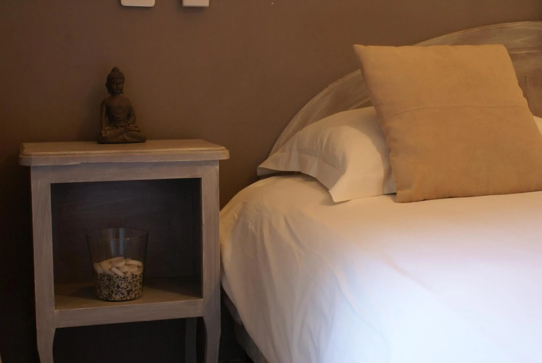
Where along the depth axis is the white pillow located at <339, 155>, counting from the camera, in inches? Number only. 76.3
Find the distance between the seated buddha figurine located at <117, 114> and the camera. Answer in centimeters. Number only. 204.4
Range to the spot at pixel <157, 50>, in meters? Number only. 2.160
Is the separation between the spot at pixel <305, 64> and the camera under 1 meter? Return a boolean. false
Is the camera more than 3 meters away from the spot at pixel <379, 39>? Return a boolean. false
